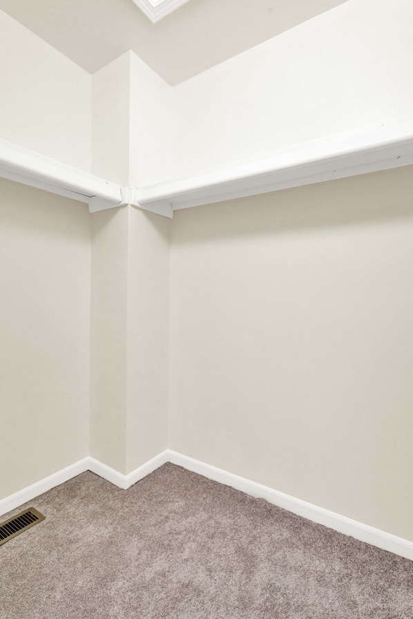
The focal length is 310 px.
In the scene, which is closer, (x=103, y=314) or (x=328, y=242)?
(x=328, y=242)

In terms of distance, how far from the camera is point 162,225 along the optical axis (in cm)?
220

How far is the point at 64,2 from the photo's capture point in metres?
1.64

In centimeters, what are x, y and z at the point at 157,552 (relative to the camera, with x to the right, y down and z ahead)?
(-24, 117, 153)

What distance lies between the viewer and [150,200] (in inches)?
75.5

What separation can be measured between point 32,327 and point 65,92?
1536 mm

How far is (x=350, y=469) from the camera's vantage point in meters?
1.63

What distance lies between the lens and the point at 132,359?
2029mm

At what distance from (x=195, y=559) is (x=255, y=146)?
2252 millimetres

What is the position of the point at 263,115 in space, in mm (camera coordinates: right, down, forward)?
(347, -1181, 1859)

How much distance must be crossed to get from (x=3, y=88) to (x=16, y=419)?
1.86m

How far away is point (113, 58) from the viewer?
2010 millimetres

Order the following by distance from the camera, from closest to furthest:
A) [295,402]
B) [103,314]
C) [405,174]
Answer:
[405,174]
[295,402]
[103,314]

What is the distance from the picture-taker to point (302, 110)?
172 cm

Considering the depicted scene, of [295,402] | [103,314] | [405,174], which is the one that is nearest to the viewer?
[405,174]

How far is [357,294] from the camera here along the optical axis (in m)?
1.58

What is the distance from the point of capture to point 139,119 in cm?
202

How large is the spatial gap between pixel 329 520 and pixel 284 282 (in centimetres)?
131

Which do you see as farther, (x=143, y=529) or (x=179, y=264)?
(x=179, y=264)

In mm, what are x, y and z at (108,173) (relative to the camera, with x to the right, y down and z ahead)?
(-658, -922, 2080)

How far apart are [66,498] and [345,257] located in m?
2.14

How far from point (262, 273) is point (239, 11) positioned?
56.8 inches
